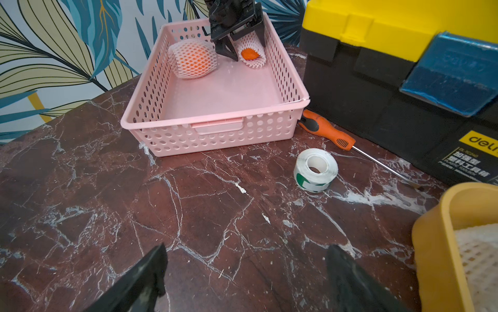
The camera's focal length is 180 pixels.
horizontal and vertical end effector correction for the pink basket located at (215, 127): Left by 4.2 centimetres / up by 1.0 centimetres
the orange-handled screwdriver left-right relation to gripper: Right
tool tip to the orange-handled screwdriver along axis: 20.4 centimetres
